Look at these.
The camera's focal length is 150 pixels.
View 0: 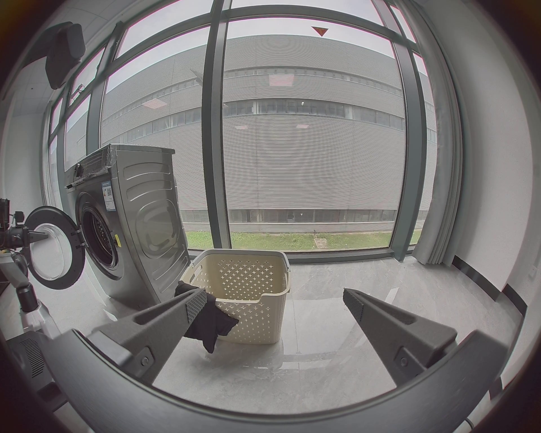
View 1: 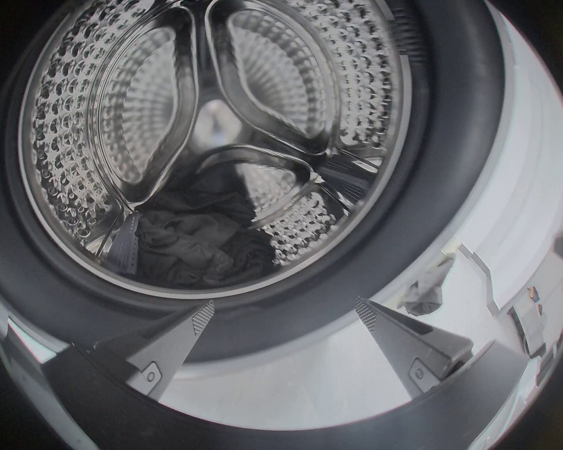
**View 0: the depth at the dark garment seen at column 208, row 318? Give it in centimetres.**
Roughly 40.1 cm.

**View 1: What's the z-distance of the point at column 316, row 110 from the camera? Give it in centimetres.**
Roughly 26.3 cm from the viewpoint.

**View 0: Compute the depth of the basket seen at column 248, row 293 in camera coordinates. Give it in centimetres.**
Depth: 69.8 cm.

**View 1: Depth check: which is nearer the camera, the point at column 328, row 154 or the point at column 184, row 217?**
The closer one is the point at column 184, row 217.

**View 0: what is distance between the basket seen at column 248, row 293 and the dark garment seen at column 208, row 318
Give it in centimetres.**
Looks like 31.5 cm.

